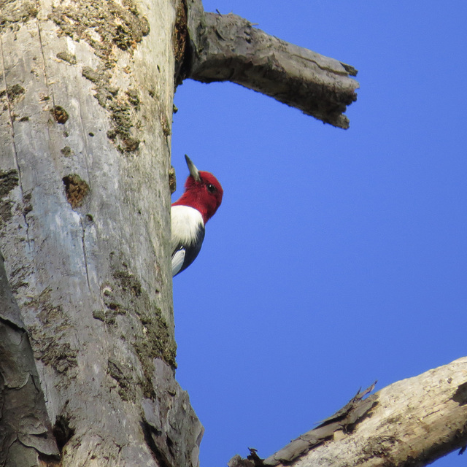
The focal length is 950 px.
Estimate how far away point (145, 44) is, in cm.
58.6
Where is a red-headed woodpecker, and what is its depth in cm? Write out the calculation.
Pixel: (193, 216)
Opposite edges: (176, 274), (205, 172)
Span in pixels = √((205 - 176)² + (274 - 172)²) = 106 px
Real span ≈ 10.0 cm
Distance from the camera = focal length · real span / span in pixels = 950 · 10.0 / 106 = 89.6 cm
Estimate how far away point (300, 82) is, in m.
0.71
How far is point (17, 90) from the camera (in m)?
0.54
